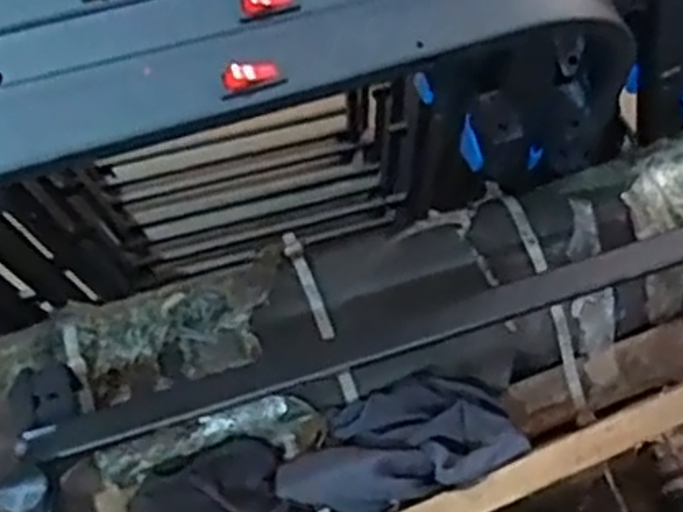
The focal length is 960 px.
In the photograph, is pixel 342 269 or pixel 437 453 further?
pixel 342 269

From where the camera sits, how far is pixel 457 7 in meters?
0.452

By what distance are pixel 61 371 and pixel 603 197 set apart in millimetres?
346

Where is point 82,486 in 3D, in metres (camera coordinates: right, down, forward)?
(-0.151, 0.136, 0.567)

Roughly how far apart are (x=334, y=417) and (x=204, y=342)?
3.59 inches

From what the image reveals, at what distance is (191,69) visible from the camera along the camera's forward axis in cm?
44.9

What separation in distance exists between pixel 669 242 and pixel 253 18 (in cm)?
26.9

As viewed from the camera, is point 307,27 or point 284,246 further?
point 284,246

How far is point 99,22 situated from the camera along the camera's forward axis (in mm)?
476

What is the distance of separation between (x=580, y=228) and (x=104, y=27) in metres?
0.310

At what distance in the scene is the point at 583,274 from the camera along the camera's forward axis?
54.8 cm

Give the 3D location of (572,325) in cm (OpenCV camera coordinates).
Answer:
(14.5, 4.4, 59.4)

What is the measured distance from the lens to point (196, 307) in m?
0.596

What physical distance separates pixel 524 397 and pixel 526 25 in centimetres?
25.5

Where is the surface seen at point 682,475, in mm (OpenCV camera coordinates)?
(265, 171, 725)

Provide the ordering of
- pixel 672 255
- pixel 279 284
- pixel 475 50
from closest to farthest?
pixel 475 50
pixel 672 255
pixel 279 284

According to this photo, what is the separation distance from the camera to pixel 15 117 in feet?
1.457

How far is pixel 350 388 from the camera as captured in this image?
1.907 ft

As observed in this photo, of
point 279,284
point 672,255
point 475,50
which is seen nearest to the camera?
point 475,50

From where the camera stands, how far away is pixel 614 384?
607 mm

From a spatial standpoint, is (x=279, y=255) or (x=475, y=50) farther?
(x=279, y=255)

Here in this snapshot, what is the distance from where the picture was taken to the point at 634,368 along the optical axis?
1.994 feet

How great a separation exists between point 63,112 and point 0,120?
29mm
